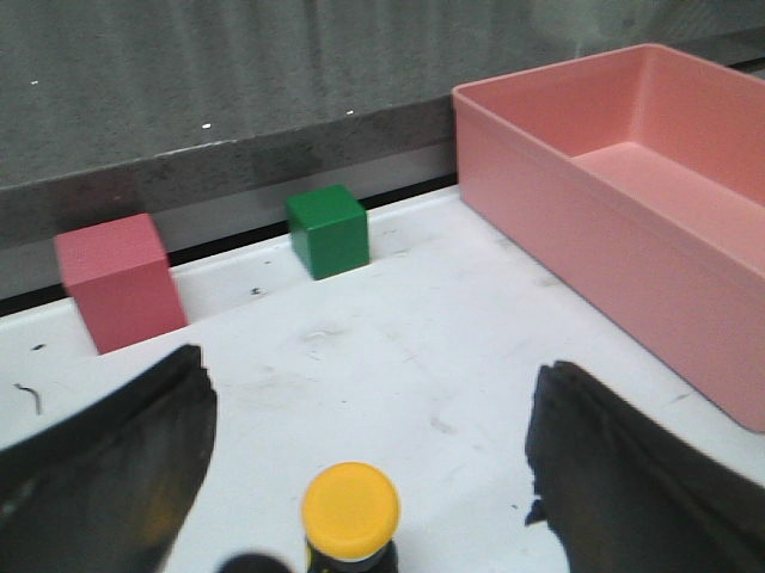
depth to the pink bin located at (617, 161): 59 cm
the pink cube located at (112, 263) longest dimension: 8 cm
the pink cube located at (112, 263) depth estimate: 36 cm
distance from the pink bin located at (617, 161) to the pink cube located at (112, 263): 47 cm
